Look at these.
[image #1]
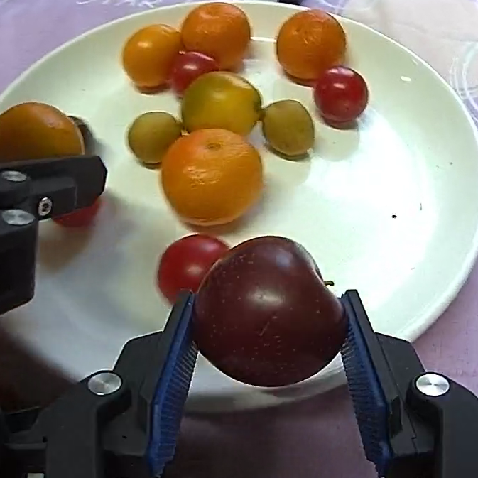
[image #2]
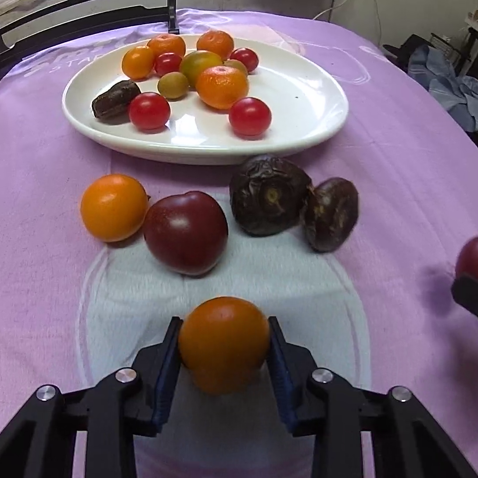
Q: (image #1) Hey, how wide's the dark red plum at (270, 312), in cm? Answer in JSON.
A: {"value_cm": 3.5}
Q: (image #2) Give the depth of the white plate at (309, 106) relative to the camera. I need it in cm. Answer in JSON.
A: {"value_cm": 22.2}
